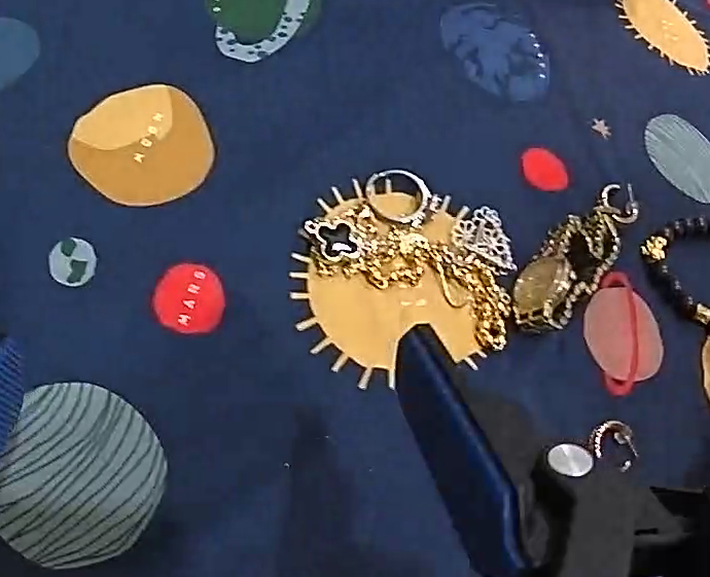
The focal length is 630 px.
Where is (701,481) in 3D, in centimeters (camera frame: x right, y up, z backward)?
(12.2, -7.1, -18.9)

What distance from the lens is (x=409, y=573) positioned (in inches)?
6.07

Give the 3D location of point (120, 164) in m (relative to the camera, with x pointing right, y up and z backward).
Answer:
(-0.071, 0.037, -0.180)

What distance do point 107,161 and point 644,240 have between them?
195mm

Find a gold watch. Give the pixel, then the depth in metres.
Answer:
[566, 271], 0.187 metres

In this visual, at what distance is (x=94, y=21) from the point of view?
0.664ft

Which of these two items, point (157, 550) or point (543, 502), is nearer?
point (543, 502)

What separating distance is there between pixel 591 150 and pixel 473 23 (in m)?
0.074

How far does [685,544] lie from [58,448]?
136 mm

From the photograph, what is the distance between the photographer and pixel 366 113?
0.216m

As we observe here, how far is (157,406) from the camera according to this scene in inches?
6.09

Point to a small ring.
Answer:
(612, 440)

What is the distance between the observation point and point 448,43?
0.799ft

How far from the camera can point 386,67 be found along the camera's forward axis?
229mm

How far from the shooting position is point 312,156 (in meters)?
0.201

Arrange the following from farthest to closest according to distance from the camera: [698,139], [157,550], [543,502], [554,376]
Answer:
[698,139]
[554,376]
[157,550]
[543,502]

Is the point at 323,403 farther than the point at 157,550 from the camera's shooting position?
Yes

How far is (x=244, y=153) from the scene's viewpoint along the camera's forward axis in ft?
0.637
